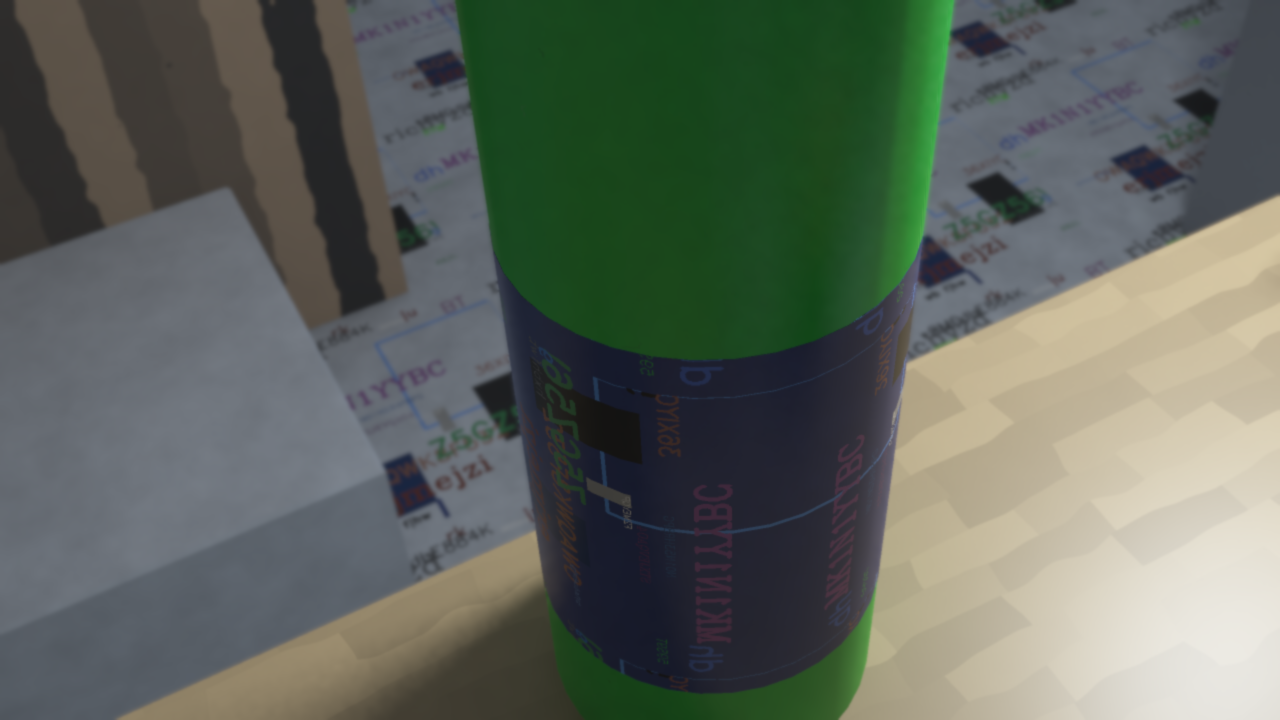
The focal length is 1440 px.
Q: In three-dimensional space, how far apart are the point at column 993, row 204 and the point at column 942, row 557?
A. 4.759 m B. 2.735 m C. 1.572 m D. 0.903 m
A: C.
Q: In three-dimensional space, how far apart are the point at column 871, row 613 and the point at column 770, row 657?
A. 0.070 m B. 0.047 m
A: B.
Q: In three-dimensional space, how far apart are the point at column 939, row 19 and the point at column 560, row 213?
A. 0.109 m B. 0.071 m C. 0.167 m
A: B.
Q: Of the point at column 939, row 19 and the point at column 993, row 204, which sits deeper in the scene?
A. the point at column 993, row 204 B. the point at column 939, row 19
A: A.
